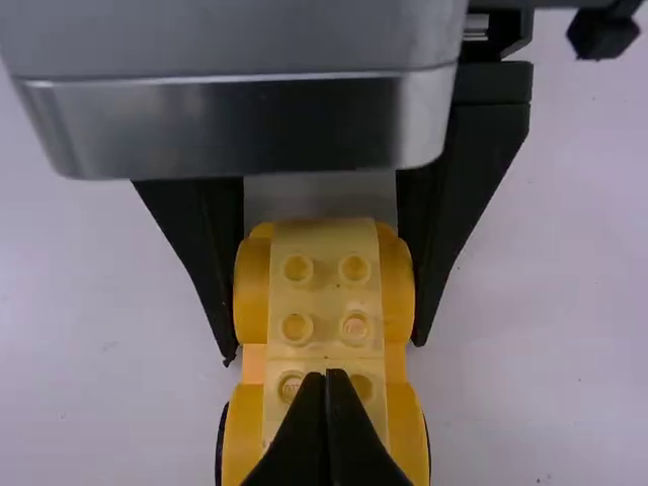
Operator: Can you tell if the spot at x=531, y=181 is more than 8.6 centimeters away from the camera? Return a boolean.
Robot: True
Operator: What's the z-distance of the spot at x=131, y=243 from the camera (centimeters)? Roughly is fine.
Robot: Roughly 15 centimeters
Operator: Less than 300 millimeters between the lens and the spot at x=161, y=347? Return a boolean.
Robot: True
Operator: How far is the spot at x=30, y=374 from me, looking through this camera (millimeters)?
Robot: Roughly 136 millimeters
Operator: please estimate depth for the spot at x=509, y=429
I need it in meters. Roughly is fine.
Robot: Roughly 0.13 meters
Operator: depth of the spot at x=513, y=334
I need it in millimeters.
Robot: Roughly 143 millimeters
